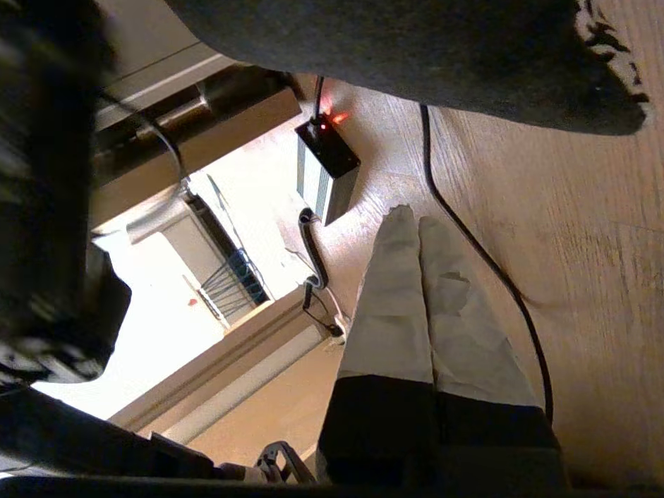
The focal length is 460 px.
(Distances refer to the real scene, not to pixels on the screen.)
[INFO] line length point (581, 222) to point (266, 337): 51.6 in.
[INFO] point (144, 22) distance from viewpoint: 19.9 in.
[INFO] range point (126, 136) to point (144, 22): 8.1 in.
[INFO] lens-to-point (581, 222) distance: 14.8 in.
[INFO] more remote of point (588, 215) and point (266, 337): Point (266, 337).
